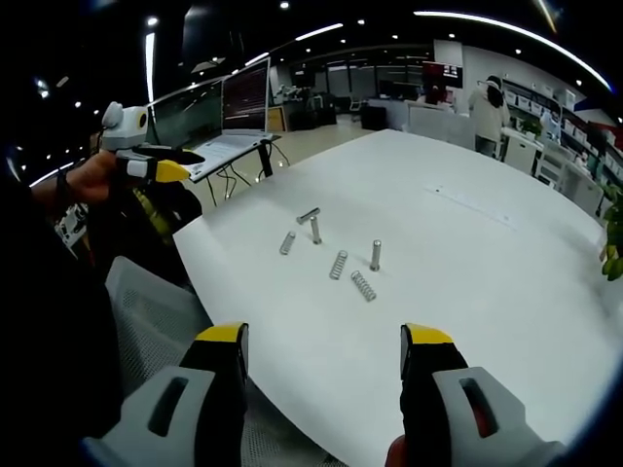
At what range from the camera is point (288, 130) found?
4595 mm

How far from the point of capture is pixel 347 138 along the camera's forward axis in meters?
3.626

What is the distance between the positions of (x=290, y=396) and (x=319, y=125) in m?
5.467

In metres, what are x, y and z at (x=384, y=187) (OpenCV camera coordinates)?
(0.176, -0.136, 0.523)

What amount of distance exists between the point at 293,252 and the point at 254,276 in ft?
0.278

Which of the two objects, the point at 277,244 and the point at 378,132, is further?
the point at 378,132

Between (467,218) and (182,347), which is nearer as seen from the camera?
(182,347)

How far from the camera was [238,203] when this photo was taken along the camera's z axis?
553 millimetres

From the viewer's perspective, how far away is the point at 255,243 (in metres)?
0.412

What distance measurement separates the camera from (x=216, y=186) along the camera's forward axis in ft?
8.672

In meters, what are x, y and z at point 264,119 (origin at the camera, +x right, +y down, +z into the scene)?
(-0.154, -0.332, 0.493)

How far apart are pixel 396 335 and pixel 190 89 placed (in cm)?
652.2

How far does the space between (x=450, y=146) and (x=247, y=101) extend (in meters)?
0.917

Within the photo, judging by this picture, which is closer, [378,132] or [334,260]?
[334,260]

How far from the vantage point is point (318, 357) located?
229 mm

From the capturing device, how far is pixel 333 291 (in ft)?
0.999

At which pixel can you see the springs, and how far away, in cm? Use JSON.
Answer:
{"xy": [338, 264], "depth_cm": 34.3}

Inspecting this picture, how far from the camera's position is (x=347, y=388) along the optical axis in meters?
0.193
